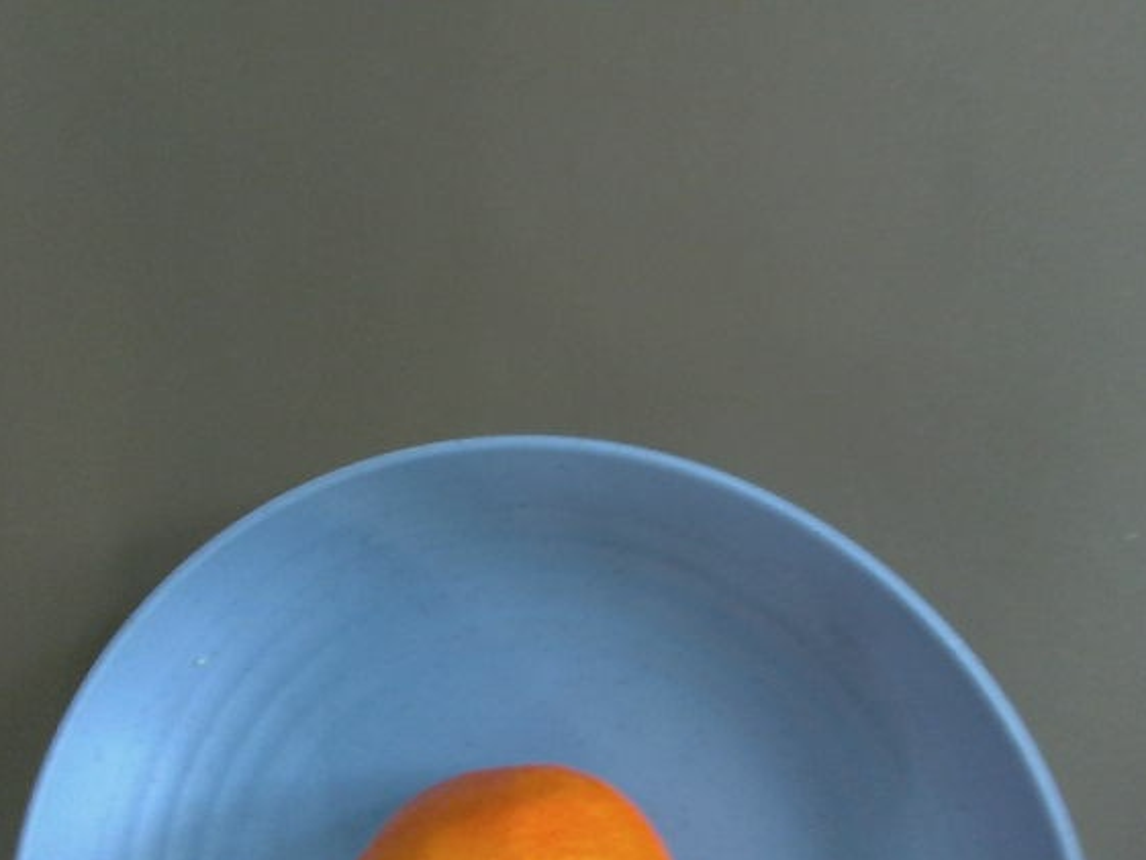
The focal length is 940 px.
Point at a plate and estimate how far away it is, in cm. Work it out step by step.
Position in the image: (617, 611)
Endpoints: (72, 707), (1010, 707)
Span in the image = 1010 − 72 = 938 px
Physical span ≈ 19.6 cm
Depth = focal length × physical span ÷ span in the image = 940 × 19.6 ÷ 938 = 19.6 cm
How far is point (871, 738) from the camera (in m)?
0.20
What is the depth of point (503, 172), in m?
0.23
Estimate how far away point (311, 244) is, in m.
0.23
